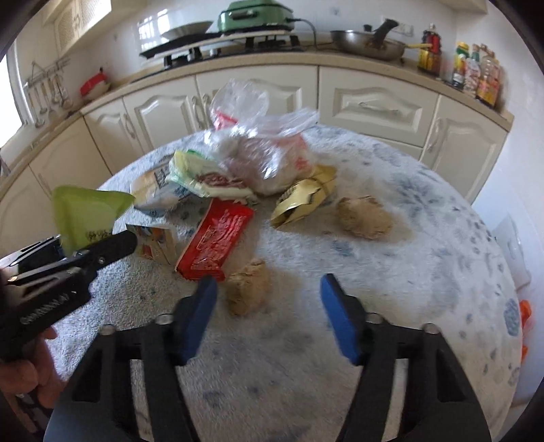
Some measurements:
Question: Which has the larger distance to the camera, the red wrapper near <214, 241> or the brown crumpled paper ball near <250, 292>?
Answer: The red wrapper is farther.

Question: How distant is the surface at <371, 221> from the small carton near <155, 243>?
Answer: About 16 centimeters, straight-line.

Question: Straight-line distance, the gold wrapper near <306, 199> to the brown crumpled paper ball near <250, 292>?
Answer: ~7 centimeters

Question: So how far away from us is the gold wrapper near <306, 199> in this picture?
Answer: It's roughly 13 centimeters from the lens.

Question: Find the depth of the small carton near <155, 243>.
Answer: It's about 14 centimeters away.

